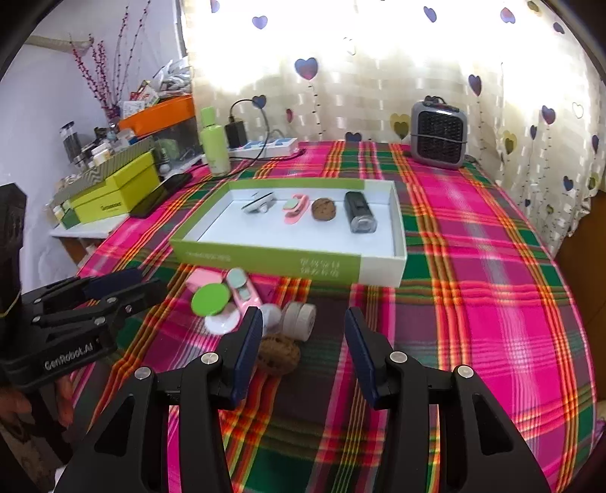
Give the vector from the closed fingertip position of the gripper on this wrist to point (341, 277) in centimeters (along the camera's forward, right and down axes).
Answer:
(6.8, 3.4, -1.7)

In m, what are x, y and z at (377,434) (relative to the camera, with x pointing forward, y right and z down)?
(0.108, 0.047, 0.112)

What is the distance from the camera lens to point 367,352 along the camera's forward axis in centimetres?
8.0

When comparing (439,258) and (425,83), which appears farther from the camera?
(425,83)

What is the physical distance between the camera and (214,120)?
392mm

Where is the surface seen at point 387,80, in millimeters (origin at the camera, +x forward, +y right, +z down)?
(441, 219, -441)

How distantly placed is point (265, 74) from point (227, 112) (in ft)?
0.550

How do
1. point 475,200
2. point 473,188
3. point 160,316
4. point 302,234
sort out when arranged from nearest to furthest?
point 160,316 → point 302,234 → point 475,200 → point 473,188

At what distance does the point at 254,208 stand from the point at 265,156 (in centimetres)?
26.1

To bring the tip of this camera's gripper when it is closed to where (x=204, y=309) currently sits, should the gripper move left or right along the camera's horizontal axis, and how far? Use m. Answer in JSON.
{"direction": "left", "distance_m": 0.075}

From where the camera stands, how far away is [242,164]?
49.5 cm

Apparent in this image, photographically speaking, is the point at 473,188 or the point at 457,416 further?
the point at 473,188

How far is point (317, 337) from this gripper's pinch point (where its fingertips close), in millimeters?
49

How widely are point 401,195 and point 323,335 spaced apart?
0.241 metres

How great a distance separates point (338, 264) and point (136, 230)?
0.361m

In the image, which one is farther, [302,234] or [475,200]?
[475,200]

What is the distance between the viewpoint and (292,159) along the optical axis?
0.471 metres

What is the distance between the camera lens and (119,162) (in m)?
0.385

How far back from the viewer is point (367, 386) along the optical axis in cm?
7.2

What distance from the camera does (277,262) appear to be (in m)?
0.206

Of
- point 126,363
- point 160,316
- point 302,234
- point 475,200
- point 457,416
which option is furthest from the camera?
point 475,200

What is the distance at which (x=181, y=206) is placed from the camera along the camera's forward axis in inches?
14.73

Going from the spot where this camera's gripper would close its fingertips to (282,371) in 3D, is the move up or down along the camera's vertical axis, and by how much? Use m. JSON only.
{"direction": "down", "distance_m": 0.040}

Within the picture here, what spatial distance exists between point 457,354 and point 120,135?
2.988 ft

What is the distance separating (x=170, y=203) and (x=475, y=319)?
487mm

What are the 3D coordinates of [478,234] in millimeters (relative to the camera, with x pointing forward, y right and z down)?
(228, 221, -25)

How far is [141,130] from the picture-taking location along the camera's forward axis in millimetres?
497
